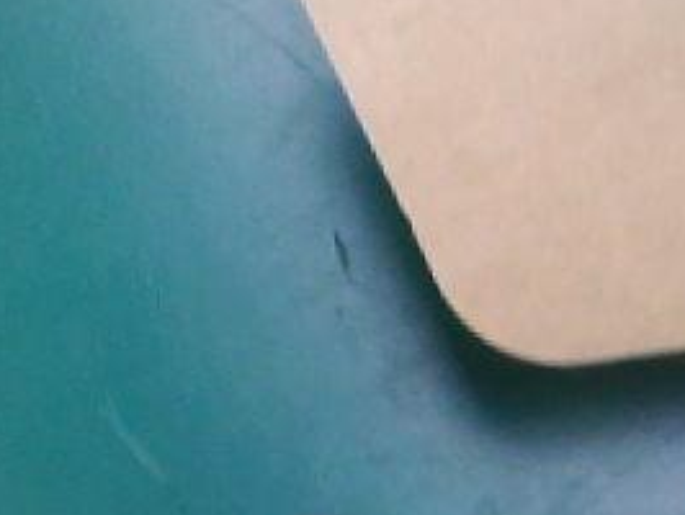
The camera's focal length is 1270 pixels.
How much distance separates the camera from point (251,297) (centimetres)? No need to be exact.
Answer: Point (251,297) lies at roughly 24 centimeters from the camera.
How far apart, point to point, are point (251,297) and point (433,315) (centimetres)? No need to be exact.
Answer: The 3D distance between point (251,297) and point (433,315) comes to 3 centimeters.
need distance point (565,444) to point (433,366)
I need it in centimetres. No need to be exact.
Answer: The segment joining point (565,444) and point (433,366) has a length of 3 centimeters.
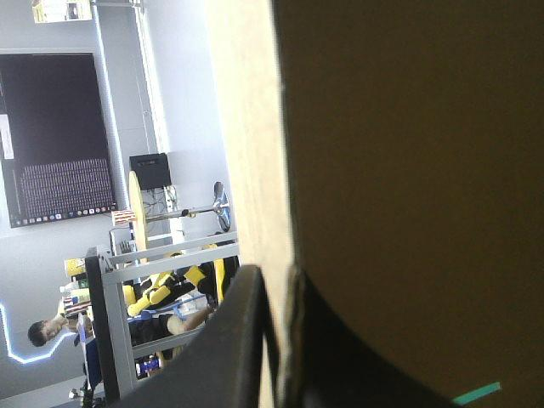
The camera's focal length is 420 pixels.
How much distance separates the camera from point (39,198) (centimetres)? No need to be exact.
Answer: Point (39,198) lies at roughly 454 centimeters from the camera.
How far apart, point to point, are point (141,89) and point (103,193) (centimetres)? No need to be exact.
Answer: The 3D distance between point (141,89) and point (103,193) comes to 128 centimeters.
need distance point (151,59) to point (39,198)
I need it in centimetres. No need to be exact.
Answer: The segment joining point (151,59) and point (39,198) has a length of 197 centimeters.
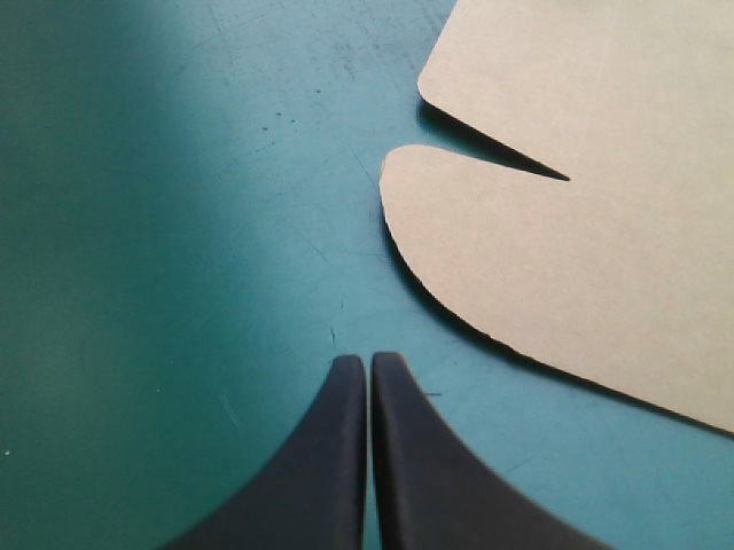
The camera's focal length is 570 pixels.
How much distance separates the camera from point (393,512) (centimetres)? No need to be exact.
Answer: Point (393,512) lies at roughly 7 centimeters from the camera.
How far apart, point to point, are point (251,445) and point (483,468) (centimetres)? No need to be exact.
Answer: The 3D distance between point (251,445) and point (483,468) comes to 18 centimeters.
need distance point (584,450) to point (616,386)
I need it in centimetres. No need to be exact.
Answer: The segment joining point (584,450) and point (616,386) has a length of 3 centimeters.
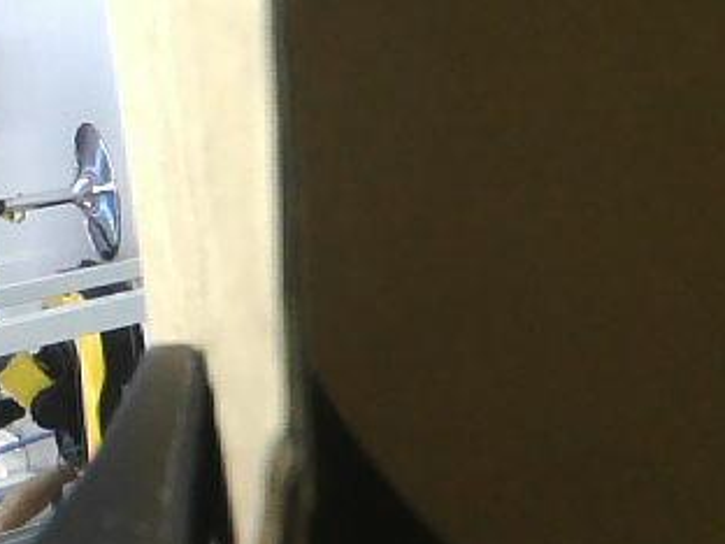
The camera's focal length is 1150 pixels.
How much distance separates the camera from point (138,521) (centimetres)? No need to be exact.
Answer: Point (138,521) lies at roughly 8 centimeters from the camera.
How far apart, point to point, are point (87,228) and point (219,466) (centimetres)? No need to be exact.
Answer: The 3D distance between point (87,228) and point (219,466) comes to 375 centimeters.
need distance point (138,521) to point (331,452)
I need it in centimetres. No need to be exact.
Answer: The segment joining point (138,521) and point (331,452) has a length of 2 centimeters.
